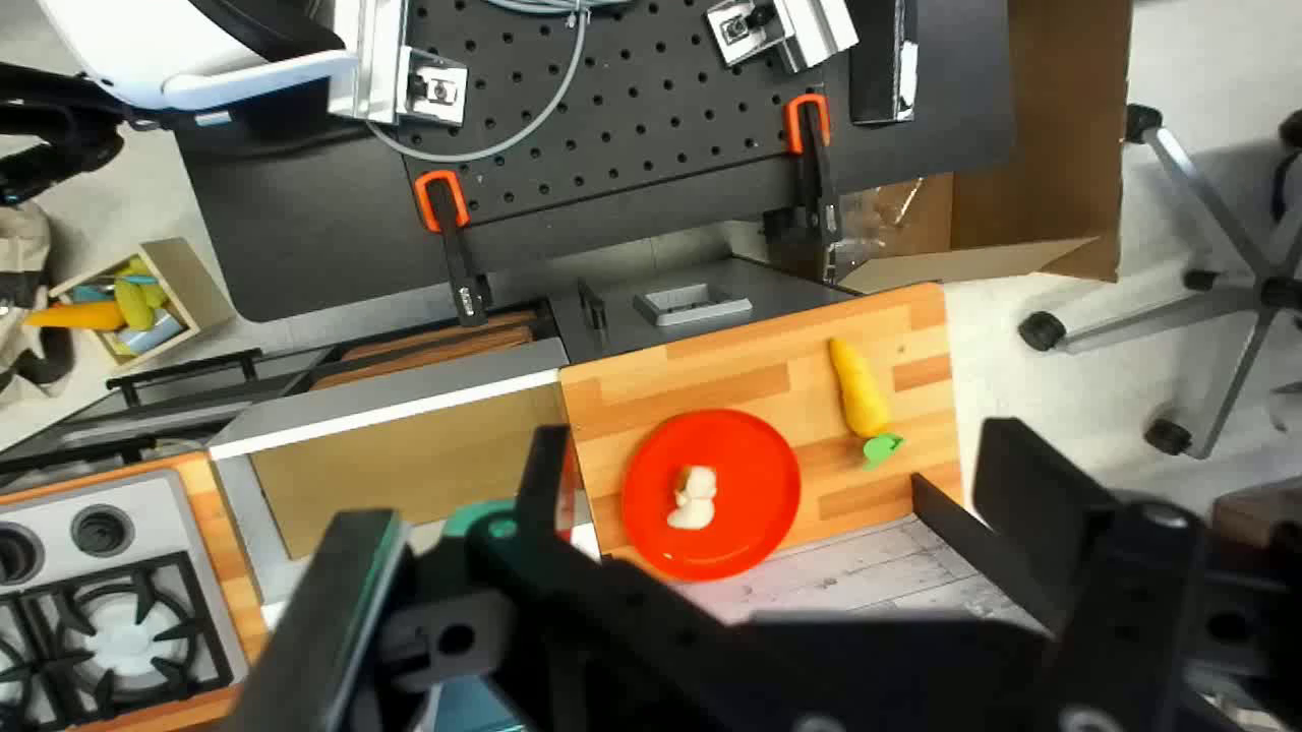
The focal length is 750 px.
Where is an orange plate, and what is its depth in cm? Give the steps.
Pixel: (725, 440)
Edge pixels: (623, 495), (799, 495)
Size in pixels = 799 - 623 = 176 px
Physical size ≈ 17.6 cm
Distance from the camera = focal length * physical size / size in pixels = 750 * 17.6 / 176 = 75.0 cm
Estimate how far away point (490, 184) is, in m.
0.531
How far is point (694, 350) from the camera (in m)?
0.724
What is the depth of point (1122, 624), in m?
0.080
